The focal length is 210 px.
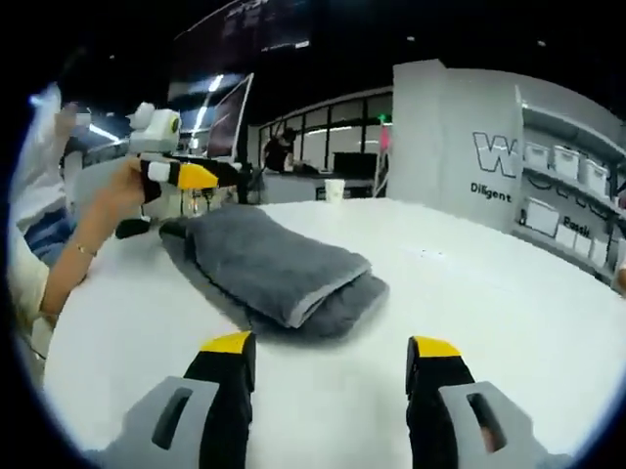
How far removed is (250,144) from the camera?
5.085 meters

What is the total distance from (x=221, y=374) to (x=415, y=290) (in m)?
0.228

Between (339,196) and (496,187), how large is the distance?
2174mm

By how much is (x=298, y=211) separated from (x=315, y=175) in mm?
1987

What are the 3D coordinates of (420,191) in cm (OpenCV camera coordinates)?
(120.0, -64.7, 235.8)

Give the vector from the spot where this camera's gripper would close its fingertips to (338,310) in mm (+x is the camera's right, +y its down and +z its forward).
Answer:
(1, 1, 41)

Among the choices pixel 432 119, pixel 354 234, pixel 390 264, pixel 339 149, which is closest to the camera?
pixel 390 264

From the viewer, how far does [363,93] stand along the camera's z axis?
3.019 meters

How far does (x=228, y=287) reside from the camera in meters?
0.178

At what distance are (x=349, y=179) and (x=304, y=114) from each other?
120.53 inches

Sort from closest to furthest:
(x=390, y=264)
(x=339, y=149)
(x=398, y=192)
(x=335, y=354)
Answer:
(x=335, y=354) < (x=390, y=264) < (x=398, y=192) < (x=339, y=149)

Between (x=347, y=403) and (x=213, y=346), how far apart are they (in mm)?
88

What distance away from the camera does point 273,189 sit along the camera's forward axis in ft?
8.424

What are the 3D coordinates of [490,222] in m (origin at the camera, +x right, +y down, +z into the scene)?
(1.916, -0.244, 1.823)

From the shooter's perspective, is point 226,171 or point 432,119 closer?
point 226,171

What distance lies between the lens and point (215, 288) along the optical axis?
20.6cm

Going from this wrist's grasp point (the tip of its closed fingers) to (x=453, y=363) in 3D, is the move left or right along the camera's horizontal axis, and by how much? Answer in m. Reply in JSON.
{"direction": "right", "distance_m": 0.047}

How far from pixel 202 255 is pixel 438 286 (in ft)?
0.982

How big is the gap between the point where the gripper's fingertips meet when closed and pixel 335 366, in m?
0.035

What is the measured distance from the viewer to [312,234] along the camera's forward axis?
0.400 meters

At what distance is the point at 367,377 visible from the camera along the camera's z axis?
122 millimetres

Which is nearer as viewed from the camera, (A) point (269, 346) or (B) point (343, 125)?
(A) point (269, 346)

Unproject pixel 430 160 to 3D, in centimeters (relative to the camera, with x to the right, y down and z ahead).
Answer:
(129.8, -101.2, 215.2)

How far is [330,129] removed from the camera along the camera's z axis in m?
3.925

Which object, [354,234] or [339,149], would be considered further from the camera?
[339,149]

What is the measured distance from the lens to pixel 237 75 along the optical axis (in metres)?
3.099

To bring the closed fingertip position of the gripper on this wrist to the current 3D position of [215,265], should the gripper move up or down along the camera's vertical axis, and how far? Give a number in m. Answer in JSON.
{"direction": "up", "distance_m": 0.032}
